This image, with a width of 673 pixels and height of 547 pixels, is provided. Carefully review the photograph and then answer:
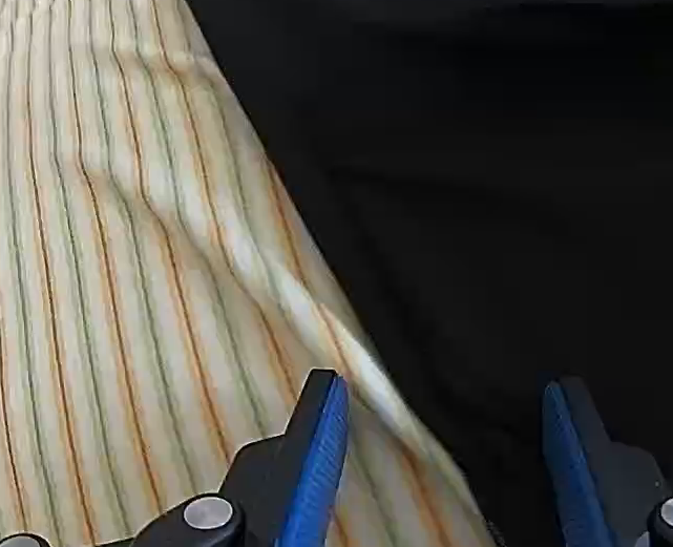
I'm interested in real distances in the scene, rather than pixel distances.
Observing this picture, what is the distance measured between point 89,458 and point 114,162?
0.08m

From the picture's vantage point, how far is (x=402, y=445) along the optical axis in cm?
12.4

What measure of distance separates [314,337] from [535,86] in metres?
0.09

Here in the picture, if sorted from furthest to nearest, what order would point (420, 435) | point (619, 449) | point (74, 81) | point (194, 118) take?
point (74, 81), point (194, 118), point (420, 435), point (619, 449)

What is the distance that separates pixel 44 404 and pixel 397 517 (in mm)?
86

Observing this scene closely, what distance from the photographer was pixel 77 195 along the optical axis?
0.17m

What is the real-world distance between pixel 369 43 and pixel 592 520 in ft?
0.46

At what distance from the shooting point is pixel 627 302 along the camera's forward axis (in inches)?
4.92

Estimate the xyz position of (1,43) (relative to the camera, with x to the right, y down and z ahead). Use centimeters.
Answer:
(-13.8, -8.8, 22.5)

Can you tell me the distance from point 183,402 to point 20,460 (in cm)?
4.5

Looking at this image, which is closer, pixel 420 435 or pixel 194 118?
pixel 420 435

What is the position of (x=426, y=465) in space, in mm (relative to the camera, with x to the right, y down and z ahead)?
(17, 37, 121)

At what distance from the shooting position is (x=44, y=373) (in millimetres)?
147

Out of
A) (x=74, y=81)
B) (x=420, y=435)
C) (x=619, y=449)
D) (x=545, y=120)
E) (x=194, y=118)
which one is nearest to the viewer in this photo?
(x=619, y=449)

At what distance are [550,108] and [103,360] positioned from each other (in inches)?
4.93

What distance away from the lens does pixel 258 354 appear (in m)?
0.14

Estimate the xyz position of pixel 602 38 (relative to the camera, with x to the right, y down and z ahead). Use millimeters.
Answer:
(72, -65, 159)

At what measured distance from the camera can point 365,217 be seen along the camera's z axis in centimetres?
14.8

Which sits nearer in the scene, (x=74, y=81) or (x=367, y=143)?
(x=367, y=143)

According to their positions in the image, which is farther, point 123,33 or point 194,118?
point 123,33

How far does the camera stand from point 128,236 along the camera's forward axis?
163 millimetres

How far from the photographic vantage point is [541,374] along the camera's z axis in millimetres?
122

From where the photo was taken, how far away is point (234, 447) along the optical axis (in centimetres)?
13.0
